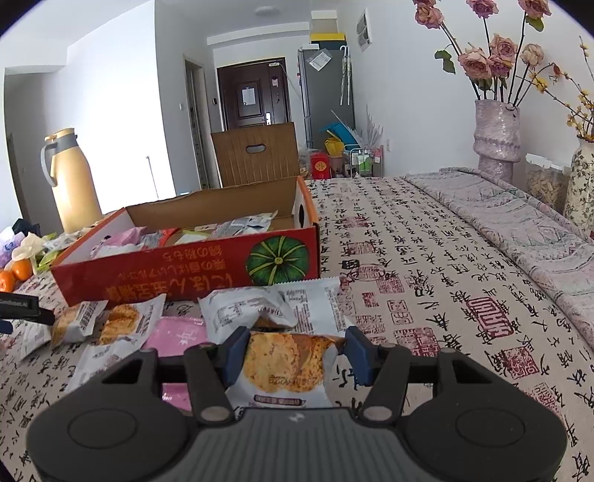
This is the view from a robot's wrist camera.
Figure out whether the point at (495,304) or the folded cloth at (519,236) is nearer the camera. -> The point at (495,304).
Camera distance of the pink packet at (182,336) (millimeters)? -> Approx. 195 millimeters.
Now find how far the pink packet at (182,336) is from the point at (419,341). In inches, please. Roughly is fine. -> Approx. 7 inches.
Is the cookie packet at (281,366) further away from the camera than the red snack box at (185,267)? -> No.
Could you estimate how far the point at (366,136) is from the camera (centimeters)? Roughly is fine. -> Approx. 226 centimeters.
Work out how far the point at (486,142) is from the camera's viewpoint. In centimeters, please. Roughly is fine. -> Approx. 49 centimeters.
